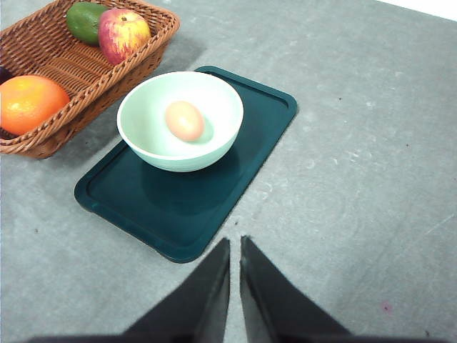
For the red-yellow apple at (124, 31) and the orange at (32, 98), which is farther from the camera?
the red-yellow apple
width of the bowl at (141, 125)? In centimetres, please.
12.7 cm
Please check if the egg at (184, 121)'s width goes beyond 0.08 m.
no
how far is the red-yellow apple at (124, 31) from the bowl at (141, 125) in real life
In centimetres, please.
14.1 cm
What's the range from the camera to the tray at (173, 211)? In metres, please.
0.345 m
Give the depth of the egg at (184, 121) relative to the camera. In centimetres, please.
38.5 cm
